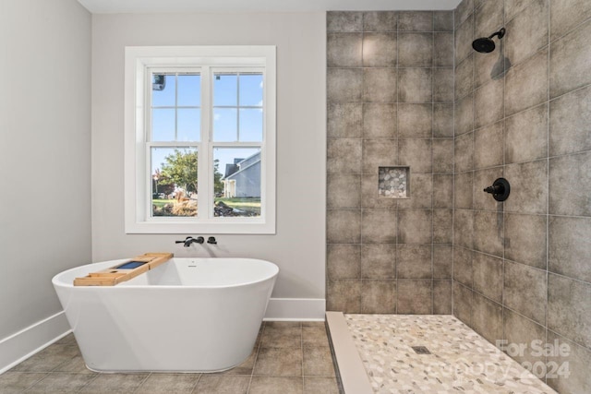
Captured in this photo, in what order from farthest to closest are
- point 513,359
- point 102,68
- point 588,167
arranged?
point 102,68, point 513,359, point 588,167

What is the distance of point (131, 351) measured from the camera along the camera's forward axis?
1.76 m

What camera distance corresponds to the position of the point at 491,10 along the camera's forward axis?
205 cm

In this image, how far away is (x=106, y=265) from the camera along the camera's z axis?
90.1 inches

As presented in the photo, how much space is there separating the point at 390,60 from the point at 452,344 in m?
2.30

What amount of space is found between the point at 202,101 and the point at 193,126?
0.82ft

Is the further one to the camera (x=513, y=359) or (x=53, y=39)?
(x=53, y=39)

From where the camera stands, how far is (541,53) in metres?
1.61

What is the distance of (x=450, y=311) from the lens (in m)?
2.57

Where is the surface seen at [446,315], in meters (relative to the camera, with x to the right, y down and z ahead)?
(1.33, 1.04, 2.56)

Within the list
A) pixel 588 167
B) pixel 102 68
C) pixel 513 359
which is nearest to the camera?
pixel 588 167

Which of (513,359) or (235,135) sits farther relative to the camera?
(235,135)

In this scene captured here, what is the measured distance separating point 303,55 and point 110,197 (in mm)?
2153

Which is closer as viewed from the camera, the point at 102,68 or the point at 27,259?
the point at 27,259

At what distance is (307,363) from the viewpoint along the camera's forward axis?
192 centimetres

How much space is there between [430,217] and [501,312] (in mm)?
878

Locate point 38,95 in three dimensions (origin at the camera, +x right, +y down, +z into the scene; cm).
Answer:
(-184, -73, 208)

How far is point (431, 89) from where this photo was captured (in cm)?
255

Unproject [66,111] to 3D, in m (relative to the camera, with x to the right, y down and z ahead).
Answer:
(-1.84, -0.69, 2.35)

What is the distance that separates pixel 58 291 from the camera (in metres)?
1.68

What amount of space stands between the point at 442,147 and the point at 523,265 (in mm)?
1169

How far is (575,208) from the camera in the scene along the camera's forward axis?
55.6 inches

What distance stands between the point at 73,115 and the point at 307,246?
226cm
